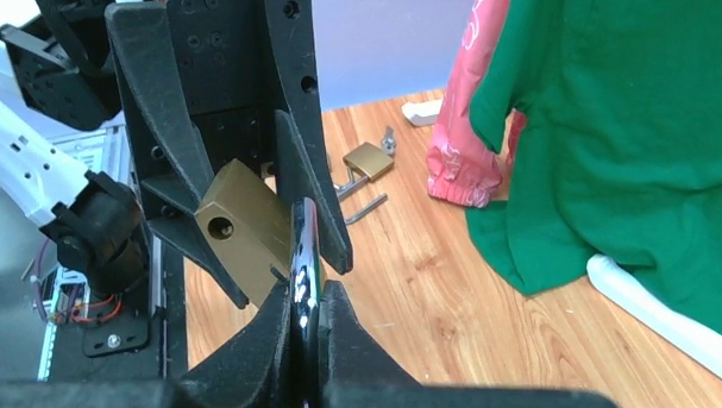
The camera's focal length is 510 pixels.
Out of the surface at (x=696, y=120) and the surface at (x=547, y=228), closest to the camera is the surface at (x=696, y=120).
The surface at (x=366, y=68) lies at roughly 0.82 m from the camera.
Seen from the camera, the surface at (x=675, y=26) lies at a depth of 0.41 m.
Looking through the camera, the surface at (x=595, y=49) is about 0.45 m away.
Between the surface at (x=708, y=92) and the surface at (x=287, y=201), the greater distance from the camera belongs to the surface at (x=708, y=92).
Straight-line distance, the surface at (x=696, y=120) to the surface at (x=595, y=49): 0.11 m.
